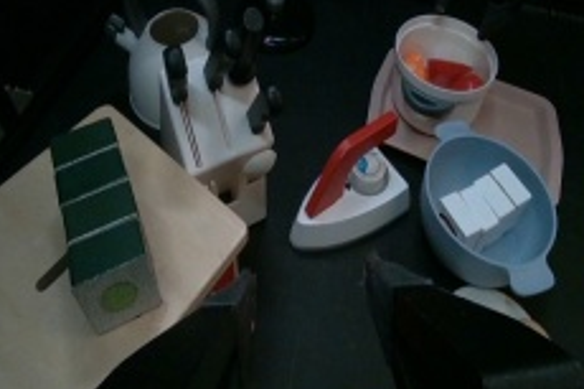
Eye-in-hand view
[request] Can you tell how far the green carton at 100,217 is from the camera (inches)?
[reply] 10 inches.
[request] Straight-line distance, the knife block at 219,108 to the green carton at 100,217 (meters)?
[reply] 0.13 meters.
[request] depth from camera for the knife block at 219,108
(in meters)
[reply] 0.35 meters.
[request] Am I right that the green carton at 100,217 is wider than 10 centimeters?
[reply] No.
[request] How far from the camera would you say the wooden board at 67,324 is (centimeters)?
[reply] 27 centimeters.
